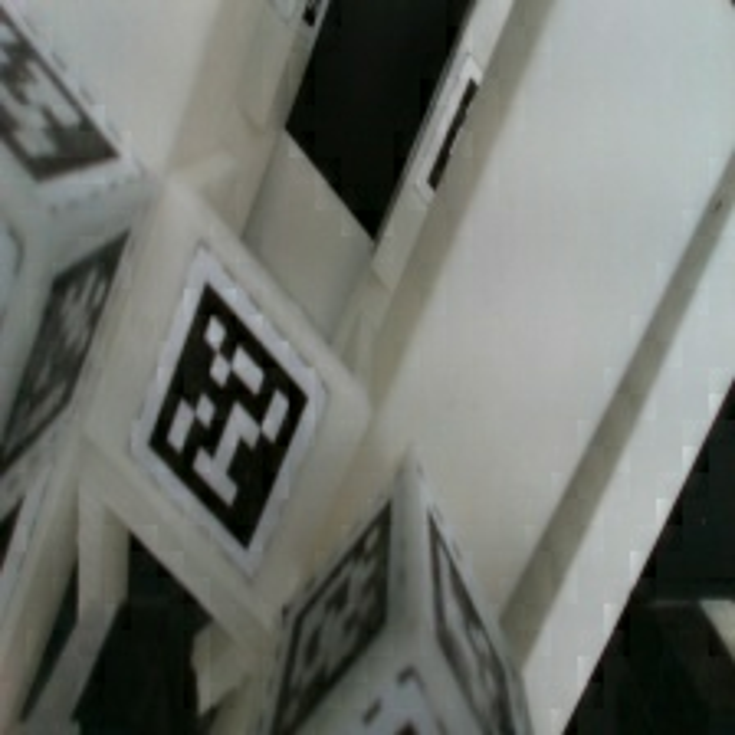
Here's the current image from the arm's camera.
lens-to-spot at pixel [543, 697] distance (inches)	7.8
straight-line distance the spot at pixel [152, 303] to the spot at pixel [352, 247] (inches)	4.3
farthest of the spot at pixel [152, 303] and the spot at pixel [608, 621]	spot at pixel [608, 621]
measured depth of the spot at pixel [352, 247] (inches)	7.7
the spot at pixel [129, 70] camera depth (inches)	3.3
